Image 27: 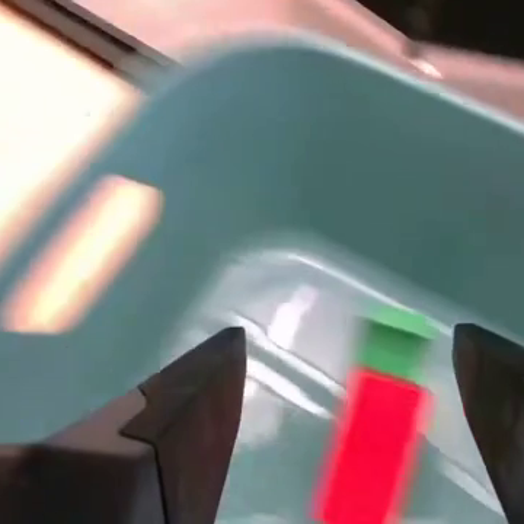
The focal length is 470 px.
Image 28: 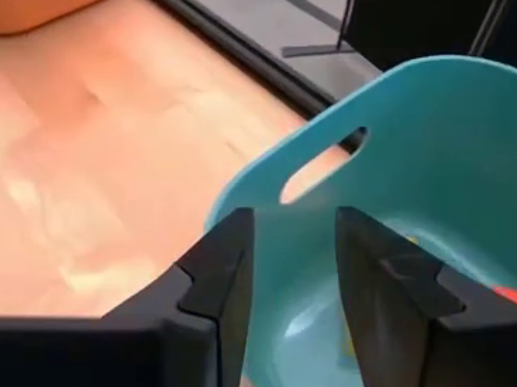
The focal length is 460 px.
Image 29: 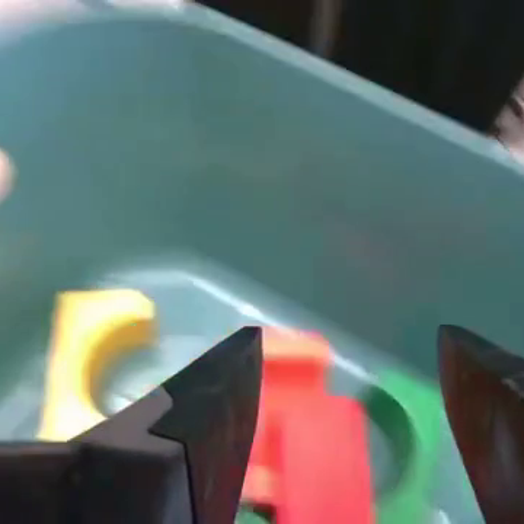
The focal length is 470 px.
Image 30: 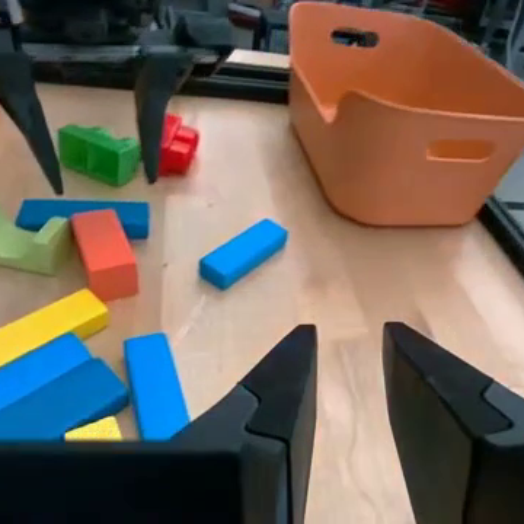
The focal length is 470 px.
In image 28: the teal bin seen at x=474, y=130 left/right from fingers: right 10.7 cm
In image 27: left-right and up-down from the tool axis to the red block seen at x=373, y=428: right 1.5 cm; down 6.0 cm
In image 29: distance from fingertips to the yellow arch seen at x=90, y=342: 11.6 cm
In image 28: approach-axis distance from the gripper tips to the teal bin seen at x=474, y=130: 13.4 cm
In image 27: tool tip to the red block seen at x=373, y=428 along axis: 4.3 cm
